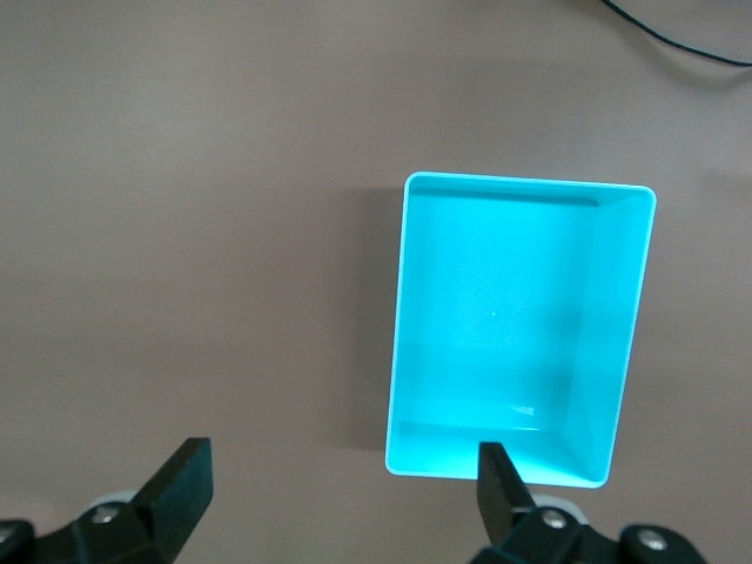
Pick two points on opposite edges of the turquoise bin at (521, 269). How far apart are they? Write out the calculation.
True span ≈ 25.8 cm
Opposite edges: (396, 321), (631, 338)
Span in pixels = √((631 - 396)² + (338 - 321)²) = 236 px
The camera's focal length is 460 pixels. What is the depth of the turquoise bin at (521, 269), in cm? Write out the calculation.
Distance = focal length · true span / span in pixels = 460 · 25.8 / 236 = 50.3 cm
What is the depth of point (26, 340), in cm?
57.9
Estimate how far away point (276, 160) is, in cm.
53.1
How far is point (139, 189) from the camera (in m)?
0.541
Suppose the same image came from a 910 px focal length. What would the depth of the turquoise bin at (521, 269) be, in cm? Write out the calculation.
Distance = focal length · true span / span in pixels = 910 · 25.8 / 236 = 99.5 cm
